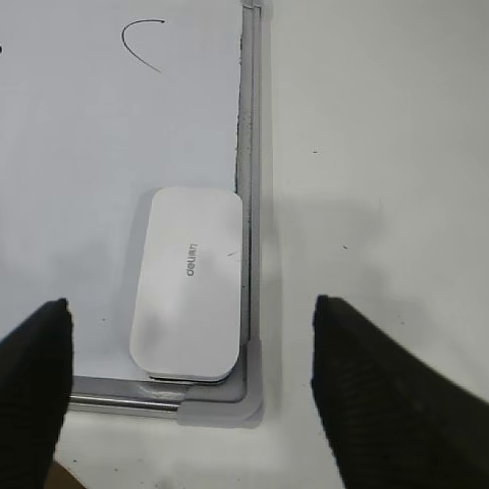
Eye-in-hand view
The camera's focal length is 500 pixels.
### For my lab report, what is the width of the eraser at [189, 284]?
Just about 6.1 centimeters.

### please estimate depth for the eraser at [189, 284]
I'd say 30.1 centimeters.

